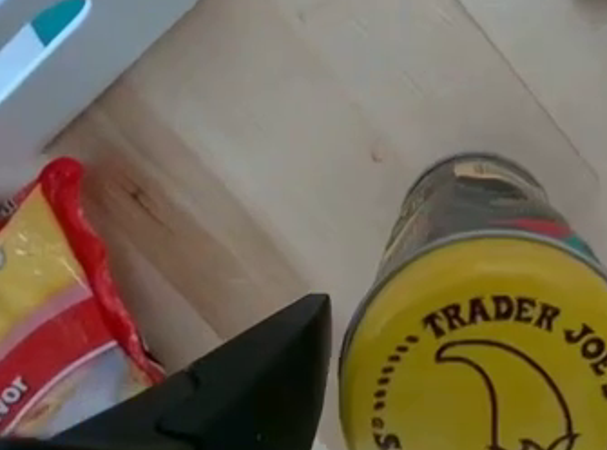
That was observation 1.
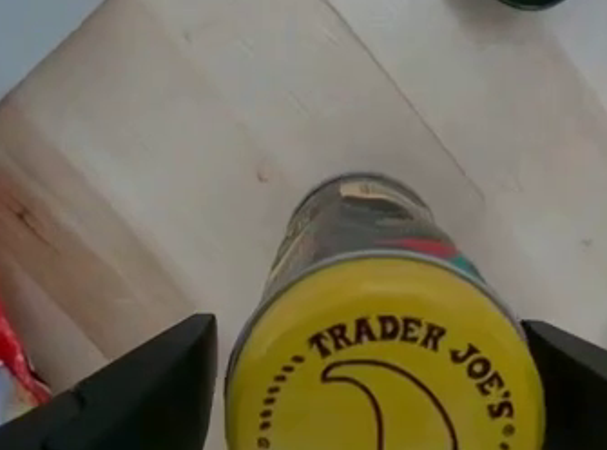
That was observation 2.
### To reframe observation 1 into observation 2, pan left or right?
right

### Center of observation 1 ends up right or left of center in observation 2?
left

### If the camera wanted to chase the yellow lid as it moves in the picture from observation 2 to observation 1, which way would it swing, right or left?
right

